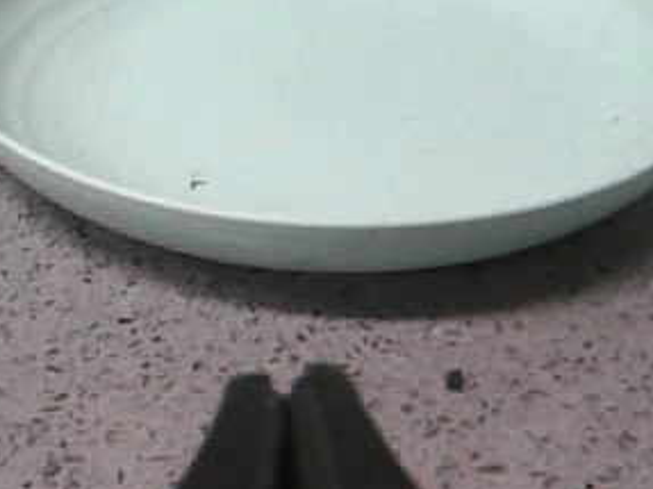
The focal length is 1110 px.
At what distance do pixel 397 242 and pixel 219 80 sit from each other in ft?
0.354

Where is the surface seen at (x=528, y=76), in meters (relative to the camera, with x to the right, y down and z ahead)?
(0.056, -0.046, 0.306)

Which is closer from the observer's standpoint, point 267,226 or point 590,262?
point 267,226

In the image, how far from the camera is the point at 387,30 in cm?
32.6

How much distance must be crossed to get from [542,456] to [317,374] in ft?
0.317

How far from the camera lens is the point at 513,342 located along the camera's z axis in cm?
22.3

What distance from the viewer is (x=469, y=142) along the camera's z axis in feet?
0.911

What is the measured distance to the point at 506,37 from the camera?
0.324 meters

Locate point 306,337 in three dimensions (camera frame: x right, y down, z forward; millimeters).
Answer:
(-4, 18, 222)

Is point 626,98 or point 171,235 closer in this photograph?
point 171,235

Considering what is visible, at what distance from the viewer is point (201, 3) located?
13.26 inches

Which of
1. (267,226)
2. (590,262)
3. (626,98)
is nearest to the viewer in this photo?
(267,226)

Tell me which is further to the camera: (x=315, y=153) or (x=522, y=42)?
(x=522, y=42)

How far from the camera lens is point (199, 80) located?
0.299 m

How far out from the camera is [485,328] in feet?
0.740

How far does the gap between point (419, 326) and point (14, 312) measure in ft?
0.267

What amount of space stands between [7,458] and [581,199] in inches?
4.55

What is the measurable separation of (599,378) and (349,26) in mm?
151

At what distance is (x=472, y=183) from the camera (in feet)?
0.862

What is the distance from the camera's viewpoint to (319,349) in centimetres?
22.0

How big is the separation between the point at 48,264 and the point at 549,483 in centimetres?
11.2

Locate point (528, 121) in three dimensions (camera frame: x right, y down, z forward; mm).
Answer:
(52, -32, 287)

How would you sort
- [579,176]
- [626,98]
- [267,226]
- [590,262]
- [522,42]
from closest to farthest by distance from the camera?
1. [267,226]
2. [590,262]
3. [579,176]
4. [626,98]
5. [522,42]
